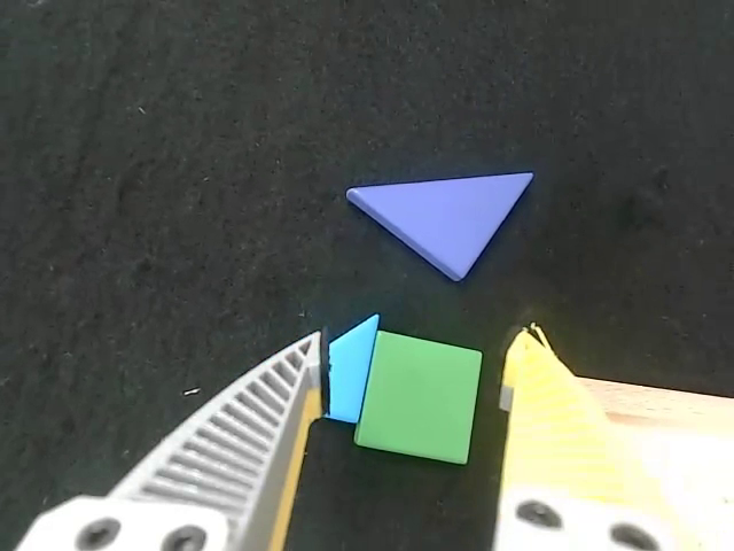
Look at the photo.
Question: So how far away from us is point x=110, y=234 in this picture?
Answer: 162 millimetres.

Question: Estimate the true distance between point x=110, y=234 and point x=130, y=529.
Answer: 113 millimetres.

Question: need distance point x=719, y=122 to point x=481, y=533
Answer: 177 millimetres.

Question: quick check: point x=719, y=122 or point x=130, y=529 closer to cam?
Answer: Point x=130, y=529.

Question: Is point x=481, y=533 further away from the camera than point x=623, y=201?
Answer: No.

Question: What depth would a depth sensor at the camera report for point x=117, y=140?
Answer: 167 millimetres.

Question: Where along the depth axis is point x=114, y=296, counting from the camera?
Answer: 159 millimetres.

